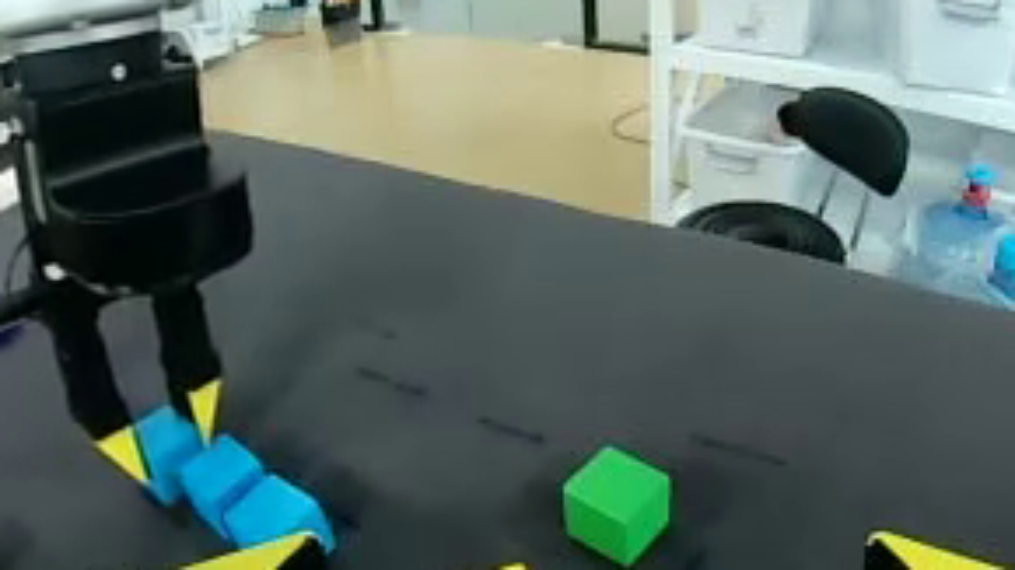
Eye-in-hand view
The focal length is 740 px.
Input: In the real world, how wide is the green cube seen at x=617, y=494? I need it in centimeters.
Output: 4 cm.
